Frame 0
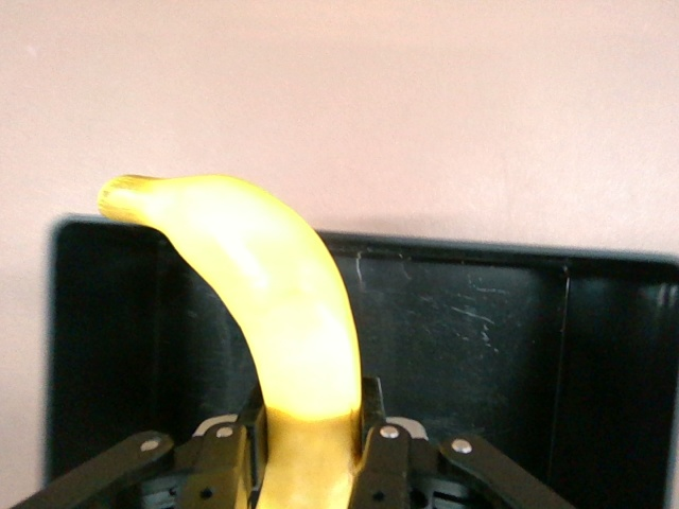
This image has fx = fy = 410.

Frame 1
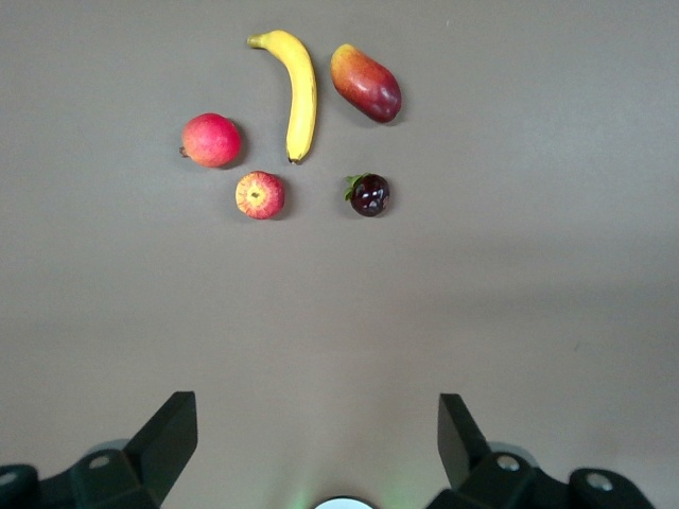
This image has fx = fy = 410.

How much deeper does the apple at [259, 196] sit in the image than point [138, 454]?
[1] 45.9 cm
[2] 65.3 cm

[1]

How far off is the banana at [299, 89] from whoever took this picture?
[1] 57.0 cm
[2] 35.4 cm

[1]

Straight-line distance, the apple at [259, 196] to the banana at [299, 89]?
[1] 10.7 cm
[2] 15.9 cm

[2]

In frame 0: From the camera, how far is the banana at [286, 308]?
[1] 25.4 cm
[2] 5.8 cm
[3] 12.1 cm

[3]

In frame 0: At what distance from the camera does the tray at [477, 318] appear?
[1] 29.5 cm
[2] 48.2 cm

[1]

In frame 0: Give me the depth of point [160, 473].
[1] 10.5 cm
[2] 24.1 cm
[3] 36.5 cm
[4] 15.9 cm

[1]

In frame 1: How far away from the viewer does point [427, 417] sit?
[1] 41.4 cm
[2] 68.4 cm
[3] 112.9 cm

[2]

